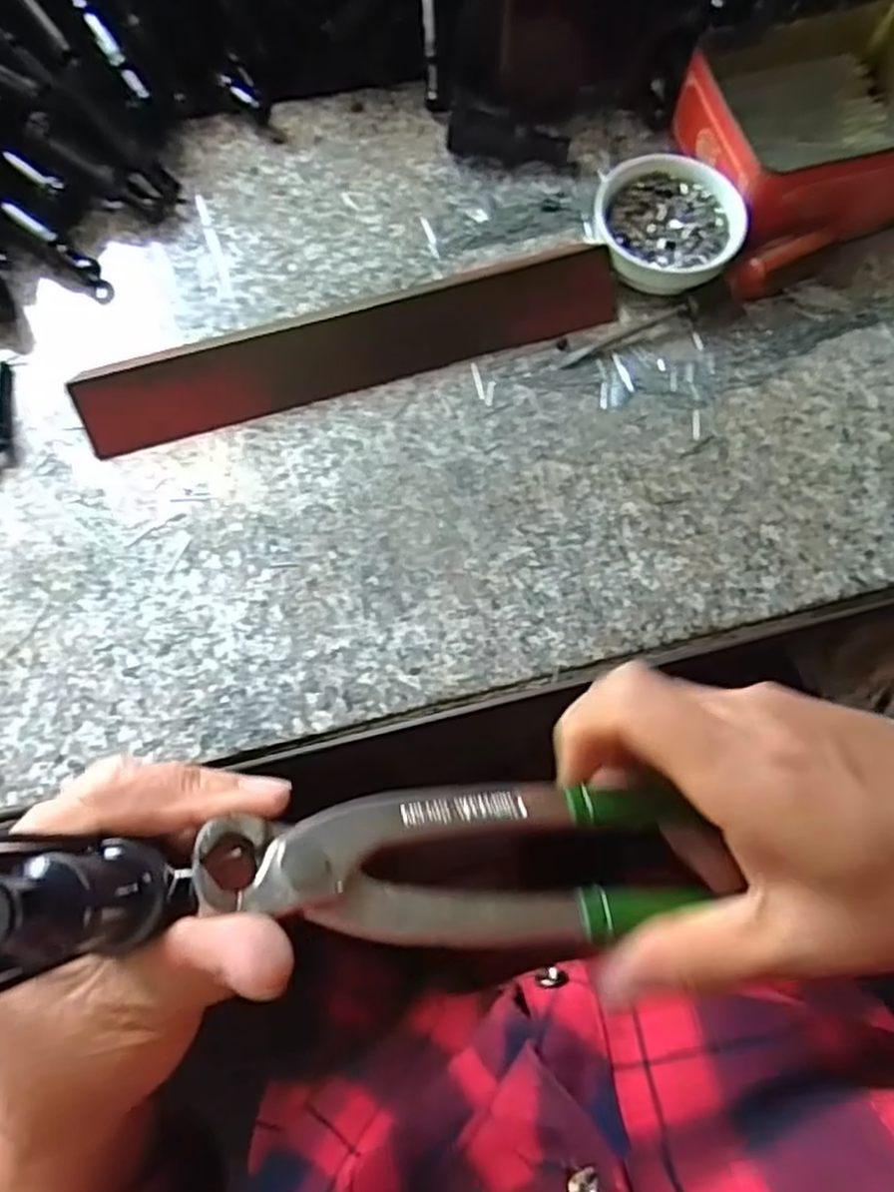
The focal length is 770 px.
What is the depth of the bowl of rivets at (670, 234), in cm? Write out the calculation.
Endpoints: (593, 225), (748, 225)
Physical size ≈ 7.8 cm
Size in pixels = 748 − 593 = 155 px
Depth = focal length × physical size / size in pixels = 770 × 7.8 / 155 = 38.7 cm
